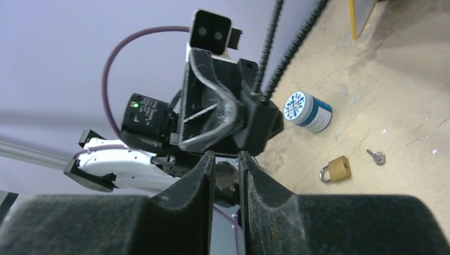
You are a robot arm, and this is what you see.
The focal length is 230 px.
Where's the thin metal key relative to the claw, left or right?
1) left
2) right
2
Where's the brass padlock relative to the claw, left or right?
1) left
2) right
2
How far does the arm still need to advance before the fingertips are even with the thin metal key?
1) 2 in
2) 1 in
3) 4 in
3
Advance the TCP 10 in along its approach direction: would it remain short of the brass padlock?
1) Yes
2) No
2
